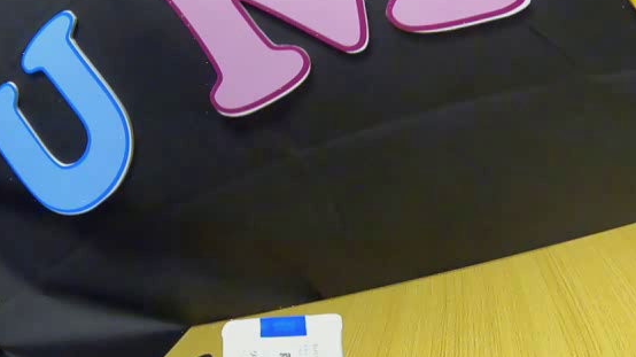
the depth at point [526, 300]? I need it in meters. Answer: 0.337 meters
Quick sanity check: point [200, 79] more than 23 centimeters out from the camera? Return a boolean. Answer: true
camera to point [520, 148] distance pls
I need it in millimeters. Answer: 369 millimeters
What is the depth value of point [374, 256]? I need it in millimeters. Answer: 474 millimeters
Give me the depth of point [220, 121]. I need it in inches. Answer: 16.9 inches
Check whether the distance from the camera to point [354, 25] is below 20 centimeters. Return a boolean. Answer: false
